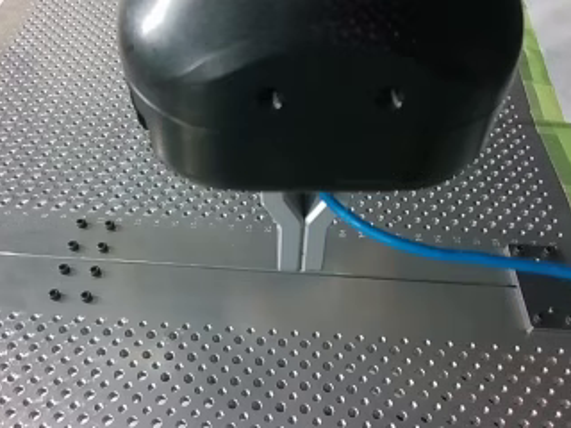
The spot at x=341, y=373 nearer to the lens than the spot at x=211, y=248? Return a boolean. true
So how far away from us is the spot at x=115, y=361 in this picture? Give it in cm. 46
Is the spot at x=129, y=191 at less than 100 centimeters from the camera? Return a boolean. true
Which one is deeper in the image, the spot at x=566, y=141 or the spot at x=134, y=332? spot at x=566, y=141
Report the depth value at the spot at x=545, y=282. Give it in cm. 55
